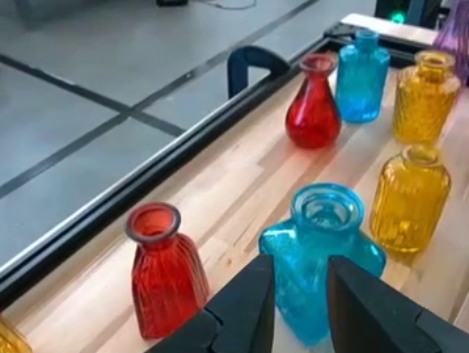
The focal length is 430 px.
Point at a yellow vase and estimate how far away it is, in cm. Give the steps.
Pixel: (429, 87)
Edges: (396, 94), (454, 100)
Span in the image = √((454 - 396)² + (100 - 94)²) = 58 px
Physical span ≈ 6.7 cm
Distance from the camera = focal length · physical span / span in the image = 430 · 6.7 / 58 = 49.7 cm
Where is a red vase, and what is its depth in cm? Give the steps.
Pixel: (169, 286)
Edges: (131, 273), (202, 265)
Span in the image = √((202 - 131)² + (273 - 265)²) = 71 px
Physical span ≈ 5.1 cm
Distance from the camera = focal length · physical span / span in the image = 430 · 5.1 / 71 = 30.9 cm
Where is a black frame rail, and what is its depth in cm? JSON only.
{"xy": [9, 284], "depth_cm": 36.0}
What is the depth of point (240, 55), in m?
0.634
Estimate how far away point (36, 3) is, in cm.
330.2
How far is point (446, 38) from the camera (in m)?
0.555
